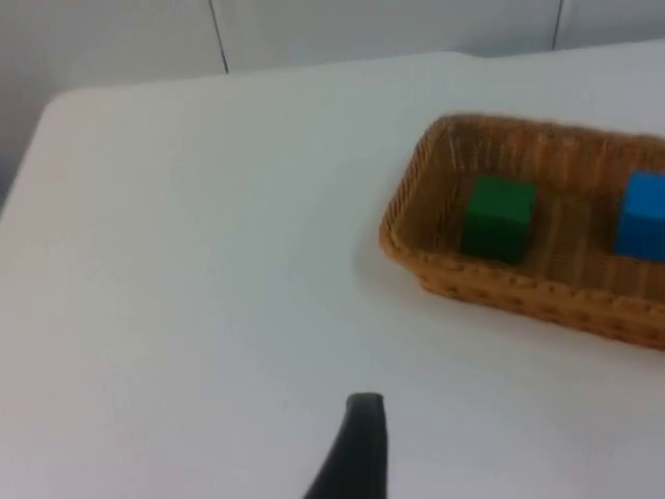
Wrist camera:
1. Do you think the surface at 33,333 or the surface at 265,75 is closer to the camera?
the surface at 33,333
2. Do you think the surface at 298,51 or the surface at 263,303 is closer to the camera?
the surface at 263,303
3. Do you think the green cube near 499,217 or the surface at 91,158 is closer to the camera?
the green cube near 499,217
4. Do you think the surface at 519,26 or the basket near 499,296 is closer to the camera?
the basket near 499,296
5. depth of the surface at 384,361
47.3 centimeters
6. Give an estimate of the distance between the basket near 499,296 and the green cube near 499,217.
6.0 centimeters
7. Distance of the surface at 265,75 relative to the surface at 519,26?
30.4 centimeters
